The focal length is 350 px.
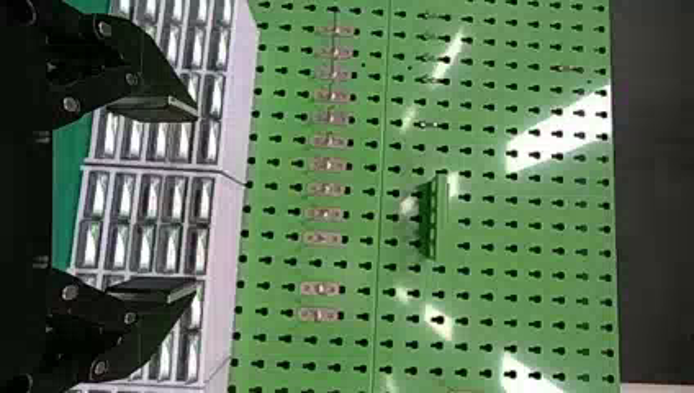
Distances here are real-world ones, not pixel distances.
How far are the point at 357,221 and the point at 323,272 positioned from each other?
0.404 ft

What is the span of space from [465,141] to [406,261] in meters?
0.282

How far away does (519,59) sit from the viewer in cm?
77.3

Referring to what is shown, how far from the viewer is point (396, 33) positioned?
77.7 centimetres

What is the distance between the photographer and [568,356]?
707mm

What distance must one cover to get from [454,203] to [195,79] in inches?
21.23

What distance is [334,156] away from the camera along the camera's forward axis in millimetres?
737

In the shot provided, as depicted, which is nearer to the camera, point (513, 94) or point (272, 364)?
point (272, 364)

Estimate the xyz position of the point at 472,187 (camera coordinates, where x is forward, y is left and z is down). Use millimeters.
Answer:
(739, -258, -26)

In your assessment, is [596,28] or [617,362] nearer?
[617,362]

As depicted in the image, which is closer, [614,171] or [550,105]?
[550,105]

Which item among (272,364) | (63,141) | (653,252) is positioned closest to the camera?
(63,141)

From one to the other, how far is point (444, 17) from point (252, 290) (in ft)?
2.363

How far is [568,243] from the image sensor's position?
2.401ft

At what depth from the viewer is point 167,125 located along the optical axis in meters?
0.574

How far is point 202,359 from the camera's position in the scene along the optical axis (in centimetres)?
54.2

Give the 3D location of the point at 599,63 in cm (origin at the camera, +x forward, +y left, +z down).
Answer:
(77.8, -55.9, -30.4)

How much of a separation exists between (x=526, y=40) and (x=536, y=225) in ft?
1.346

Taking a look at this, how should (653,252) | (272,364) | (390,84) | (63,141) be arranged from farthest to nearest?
(653,252) → (390,84) → (272,364) → (63,141)

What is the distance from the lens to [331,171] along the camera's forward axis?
0.733 meters

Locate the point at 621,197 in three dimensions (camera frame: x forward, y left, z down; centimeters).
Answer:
(82.2, -64.0, -0.6)

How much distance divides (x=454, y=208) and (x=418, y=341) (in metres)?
0.277

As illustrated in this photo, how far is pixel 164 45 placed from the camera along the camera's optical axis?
593mm
